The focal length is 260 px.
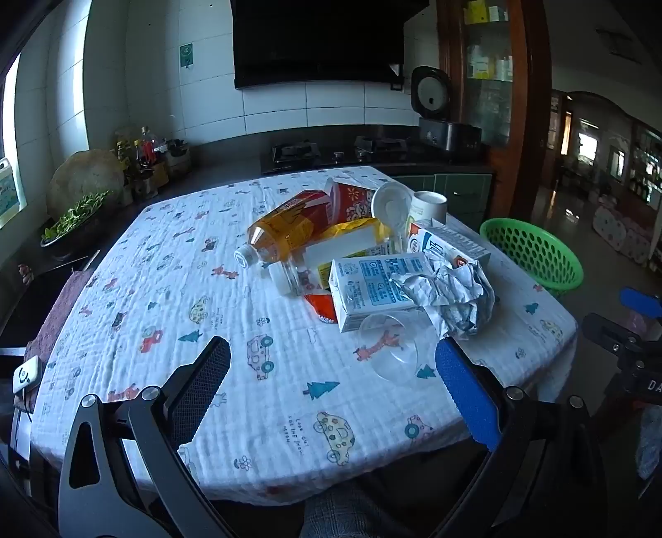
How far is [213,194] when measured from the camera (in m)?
0.666

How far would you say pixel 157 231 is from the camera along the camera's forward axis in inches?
19.48

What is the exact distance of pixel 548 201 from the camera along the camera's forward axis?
290.9cm

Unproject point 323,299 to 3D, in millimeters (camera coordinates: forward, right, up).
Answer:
(273, -10, -35)

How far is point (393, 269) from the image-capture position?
0.842 ft

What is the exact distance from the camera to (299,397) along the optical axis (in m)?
0.201

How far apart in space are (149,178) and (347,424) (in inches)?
41.74

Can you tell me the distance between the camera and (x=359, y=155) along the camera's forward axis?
99.4 centimetres

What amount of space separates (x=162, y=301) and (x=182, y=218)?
0.323 meters

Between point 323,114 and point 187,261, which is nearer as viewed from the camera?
point 187,261

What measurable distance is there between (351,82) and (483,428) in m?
1.493

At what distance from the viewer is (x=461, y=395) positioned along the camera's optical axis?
0.264 ft

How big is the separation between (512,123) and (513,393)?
53.39 inches

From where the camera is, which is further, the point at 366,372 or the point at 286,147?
the point at 286,147

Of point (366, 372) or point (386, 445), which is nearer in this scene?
point (386, 445)

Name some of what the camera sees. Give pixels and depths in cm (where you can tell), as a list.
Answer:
- bench (165, 298): 30.7 cm
- white lid (391, 204): 41.8 cm
- red cup (352, 203): 39.9 cm
- clear cup (393, 347)
- milk carton (372, 289): 23.6 cm
- white cup (428, 206): 33.4 cm

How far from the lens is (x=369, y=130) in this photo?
129.9 centimetres

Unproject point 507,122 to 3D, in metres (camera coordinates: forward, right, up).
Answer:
(0.930, 0.898, 0.745)
